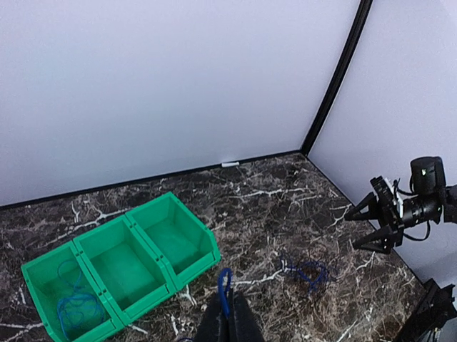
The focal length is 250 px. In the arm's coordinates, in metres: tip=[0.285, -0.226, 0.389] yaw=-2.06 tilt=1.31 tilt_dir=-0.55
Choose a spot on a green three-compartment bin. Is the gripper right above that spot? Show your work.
Green three-compartment bin: at (101, 281)
Going straight down, the gripper lands: below the picture
Offset right in the picture ≈ -0.147 m
Offset up in the picture ≈ 0.118 m
Picture right, in the arm's axes = (cos(yaw), sin(yaw)) = (cos(-2.06), sin(-2.06)) = (-0.470, -0.883)
Picture up, in the arm's axes = (-sin(yaw), cos(yaw)) = (0.883, -0.470)
Move = offset right × picture right + offset up × picture up = -0.147 × (-0.470, -0.883) + 0.118 × (0.883, -0.470) = (0.173, 0.074) m
Target = tip + move = (0.285, -0.226) + (0.173, 0.074) = (0.458, -0.152) m
Length of the move = √(0.173² + 0.074²) = 0.188 m
Lined up (within 0.02 m)? 0.188 ≥ 0.02, so no
